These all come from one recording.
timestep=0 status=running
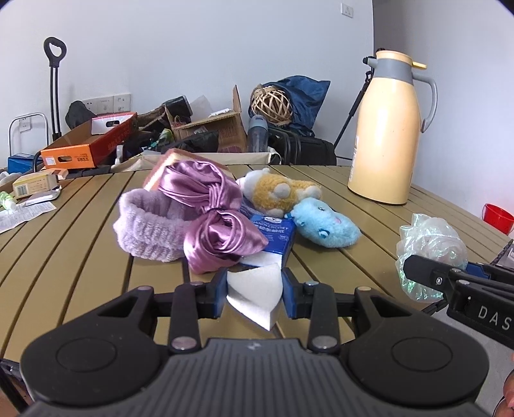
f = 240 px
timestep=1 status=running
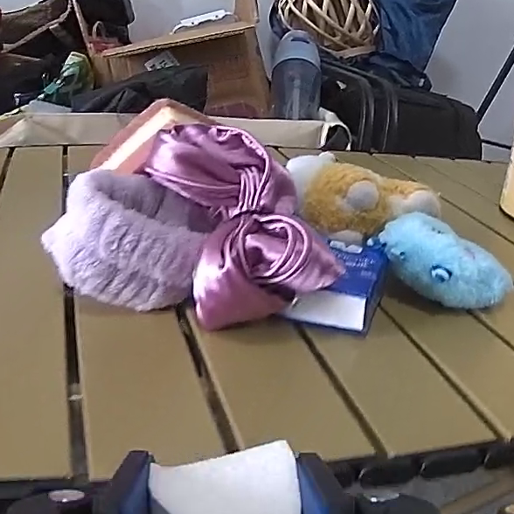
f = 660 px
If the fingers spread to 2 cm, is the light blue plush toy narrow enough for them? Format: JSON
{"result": false}
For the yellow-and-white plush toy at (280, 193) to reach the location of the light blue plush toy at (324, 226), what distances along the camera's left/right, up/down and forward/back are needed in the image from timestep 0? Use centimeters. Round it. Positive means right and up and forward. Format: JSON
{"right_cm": 4, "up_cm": -4, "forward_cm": -6}
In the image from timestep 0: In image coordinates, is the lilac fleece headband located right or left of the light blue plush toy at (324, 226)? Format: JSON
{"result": "left"}
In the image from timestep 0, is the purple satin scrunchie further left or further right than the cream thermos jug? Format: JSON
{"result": "left"}
